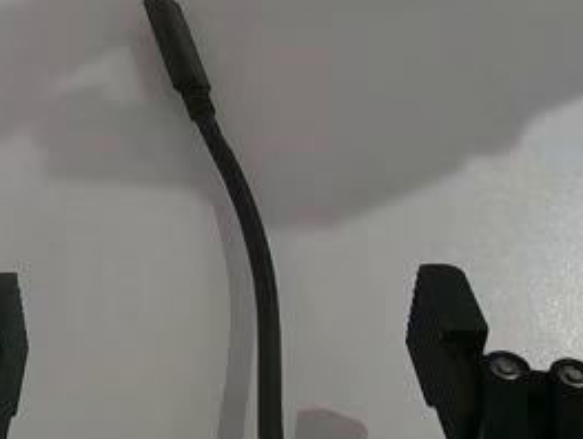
From this vantage point, how far off is pixel (546, 289) (meters)? -> About 0.215 m
Work out how far pixel (178, 96) is from the camera's viewpoint. I need it in meters. -> About 0.227 m
Work out how far pixel (47, 3) is from the camera's viewpoint. I need it in meters. -> About 0.233 m
In terms of depth, which comes first from the camera: pixel (468, 429) or pixel (559, 211)? -> Pixel (468, 429)
Estimate depth: pixel (564, 302). I need it in meters. -> About 0.214 m
